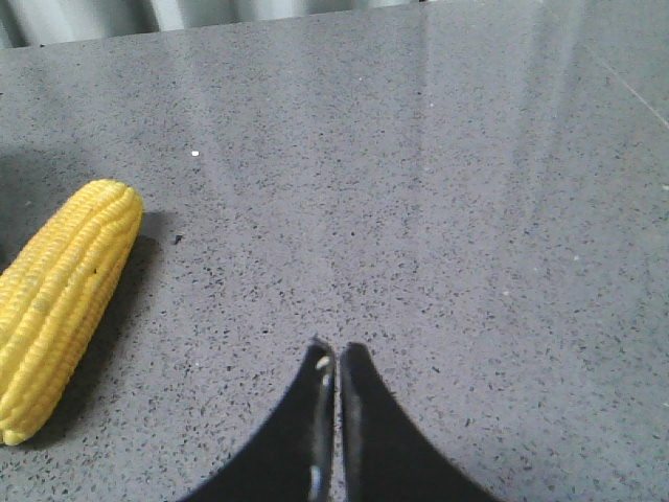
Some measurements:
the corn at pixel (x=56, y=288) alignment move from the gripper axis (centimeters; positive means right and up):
(-13.2, -3.6)
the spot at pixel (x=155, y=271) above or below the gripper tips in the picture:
above
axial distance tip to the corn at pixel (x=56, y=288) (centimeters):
12.4
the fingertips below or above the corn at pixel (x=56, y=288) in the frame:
below
